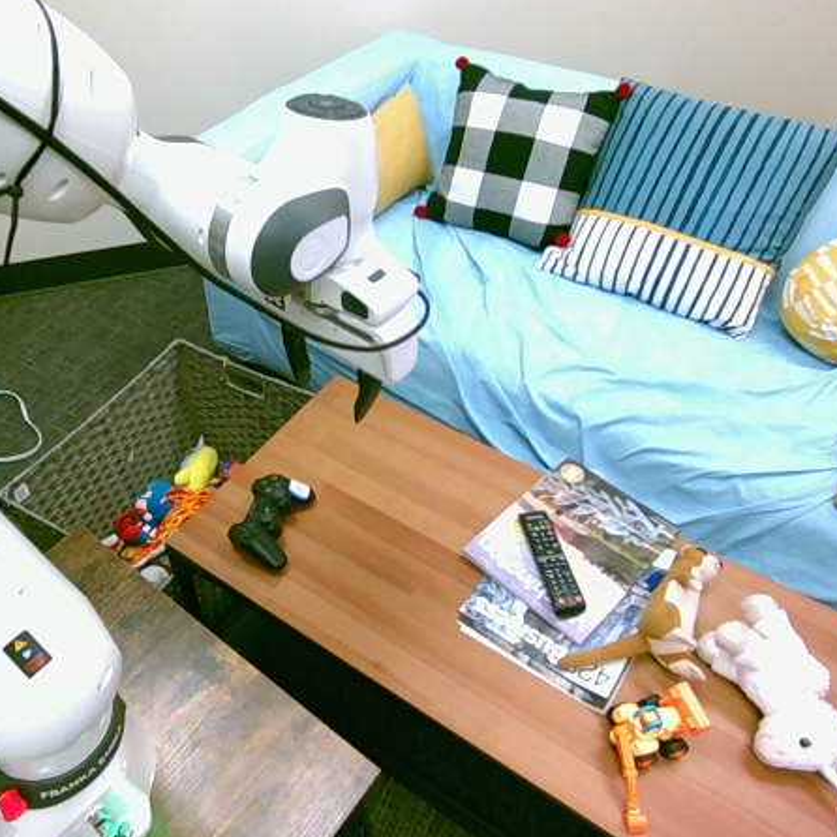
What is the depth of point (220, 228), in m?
0.578
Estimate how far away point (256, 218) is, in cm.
56.2
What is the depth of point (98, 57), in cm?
36.8
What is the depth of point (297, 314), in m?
0.776
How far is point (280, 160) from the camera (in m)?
0.577
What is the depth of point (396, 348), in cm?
69.8
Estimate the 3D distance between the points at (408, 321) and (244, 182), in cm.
20.9
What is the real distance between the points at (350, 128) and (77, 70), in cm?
27.1
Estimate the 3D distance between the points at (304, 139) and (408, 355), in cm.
23.0
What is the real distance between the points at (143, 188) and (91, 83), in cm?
22.3
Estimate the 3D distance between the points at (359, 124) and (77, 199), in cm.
28.5
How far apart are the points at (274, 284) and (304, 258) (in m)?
0.031
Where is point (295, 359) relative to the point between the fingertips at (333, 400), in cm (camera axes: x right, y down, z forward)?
-4.3, -4.7, -1.6
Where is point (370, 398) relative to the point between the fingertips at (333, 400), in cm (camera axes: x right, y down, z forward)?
4.0, 0.0, -5.2
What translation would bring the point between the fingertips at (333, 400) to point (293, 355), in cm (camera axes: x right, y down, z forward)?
-4.5, -5.1, -1.8
